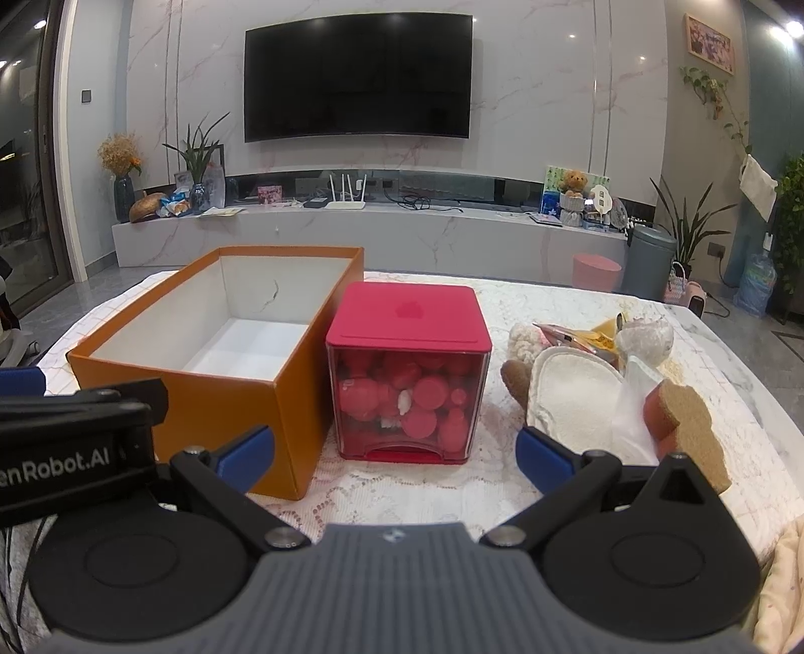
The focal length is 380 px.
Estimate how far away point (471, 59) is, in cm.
139.7
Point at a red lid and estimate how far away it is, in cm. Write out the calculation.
Location: (378, 314)
Edges: (336, 313), (483, 320)
Size in the image = √((483 - 336)² + (320 - 313)²) = 147 px
Real size ≈ 12.2 cm
Depth = focal length · real size / size in the image = 380 · 12.2 / 147 = 31.5 cm
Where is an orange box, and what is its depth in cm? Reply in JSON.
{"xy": [232, 332], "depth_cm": 50.5}
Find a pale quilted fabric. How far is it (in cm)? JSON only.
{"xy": [484, 491], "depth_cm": 29.0}
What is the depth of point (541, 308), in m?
0.60
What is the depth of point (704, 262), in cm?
178.8
